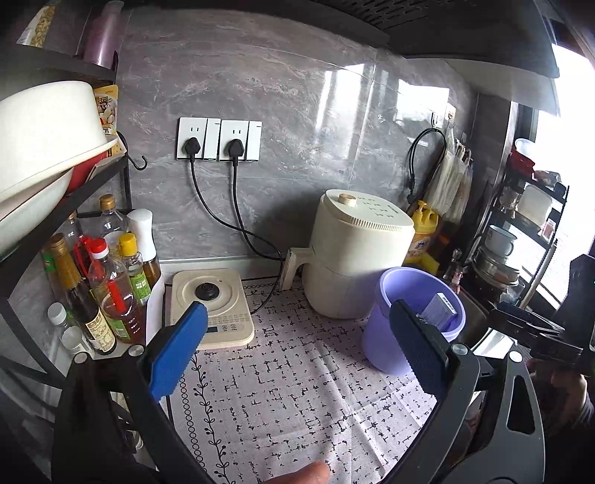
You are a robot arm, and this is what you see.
[request] What's the z-distance of the tabletop at (282, 375) from the camera? I need it in m. Answer in JSON.
[reply] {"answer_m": 0.368}
[request] How far does the camera sit from the surface at (140, 114)? I need it in m. Answer in JSON.
[reply] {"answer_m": 0.324}
[request] From where this photo was taken, how far away is the surface at (216, 139)? I need it in m. Answer in JSON.
[reply] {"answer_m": 0.413}
[request] farther from camera: the surface at (174, 272) than the patterned mat at (297, 401)? Answer in JSON.
[reply] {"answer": true}
[request] What is the distance between the camera and the surface at (114, 281)? I need it in m. Answer in JSON.
[reply] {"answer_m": 0.279}
[request] Find how much deeper the surface at (413, 67) is than the surface at (198, 146) in this image. I need it in m. Answer in JSON.
[reply] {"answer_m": 0.072}
[request] Quick one: depth of the surface at (184, 176)? I need it in m. Answer in JSON.
[reply] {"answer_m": 0.432}
[request] What's the straight distance from the patterned mat at (297, 401) over to the surface at (174, 272)? I need it in m. Answer in JSON.
[reply] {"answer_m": 0.415}
